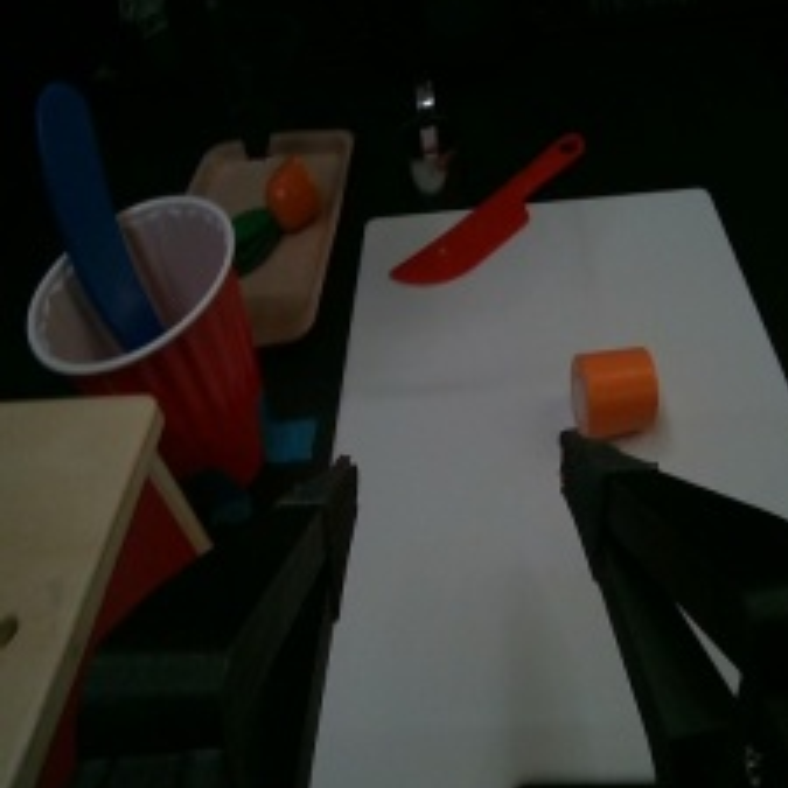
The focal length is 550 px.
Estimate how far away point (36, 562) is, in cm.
18.1
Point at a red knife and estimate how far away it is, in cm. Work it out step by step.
Location: (485, 218)
Edges: (415, 283), (582, 150)
Size in pixels = √((582 - 415)² + (283 - 150)²) = 213 px
Physical size ≈ 17.2 cm
Distance = focal length × physical size / size in pixels = 550 × 17.2 / 213 = 44.4 cm
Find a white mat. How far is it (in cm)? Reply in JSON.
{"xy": [527, 597], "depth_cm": 27.6}
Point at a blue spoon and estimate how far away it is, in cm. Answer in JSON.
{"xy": [78, 176], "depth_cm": 26.6}
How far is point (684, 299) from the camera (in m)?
0.365
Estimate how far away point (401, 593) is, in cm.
28.4
